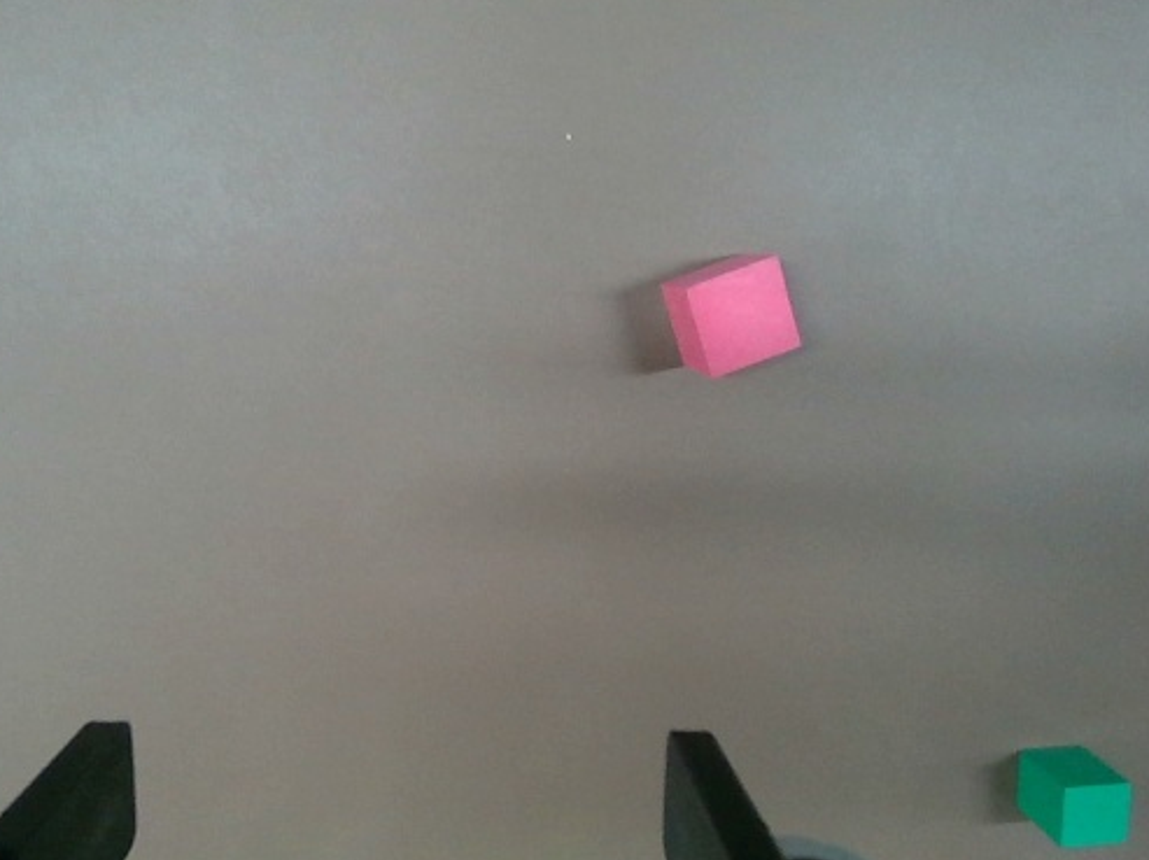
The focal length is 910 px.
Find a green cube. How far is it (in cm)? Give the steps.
Location: (1080, 802)
Opposite edges: (1075, 746), (1075, 847)
Size in the image = 847 - 746 = 101 px
Actual size ≈ 7.3 cm
Distance = focal length · actual size / size in the image = 910 · 7.3 / 101 = 65.8 cm
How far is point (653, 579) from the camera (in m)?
0.652
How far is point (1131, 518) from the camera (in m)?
0.653
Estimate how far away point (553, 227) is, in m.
0.598
